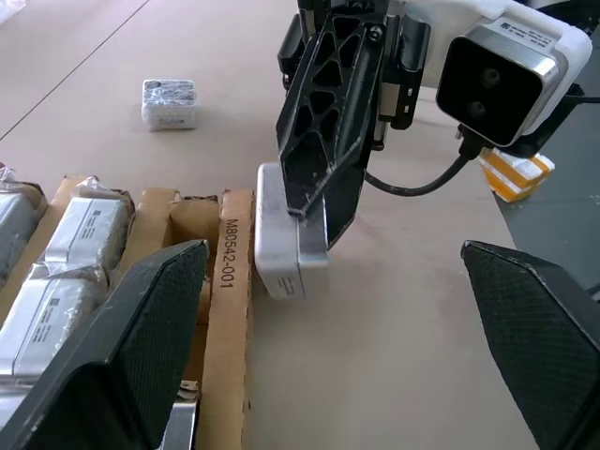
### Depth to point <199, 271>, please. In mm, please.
99 millimetres

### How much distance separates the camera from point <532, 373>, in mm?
72 millimetres

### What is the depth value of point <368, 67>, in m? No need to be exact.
0.12 metres

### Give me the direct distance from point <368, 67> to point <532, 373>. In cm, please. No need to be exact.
10 centimetres

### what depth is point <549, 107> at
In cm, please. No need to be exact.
15 centimetres

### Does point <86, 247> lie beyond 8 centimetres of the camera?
yes

